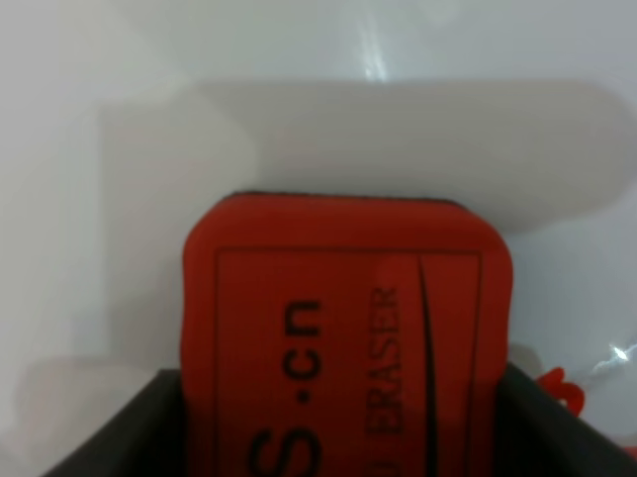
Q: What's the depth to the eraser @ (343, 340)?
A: 10.3 centimeters.
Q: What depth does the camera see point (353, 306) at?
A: 10.3 centimeters.
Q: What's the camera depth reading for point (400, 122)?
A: 13.1 centimeters.
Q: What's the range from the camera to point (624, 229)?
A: 14.0 centimeters.
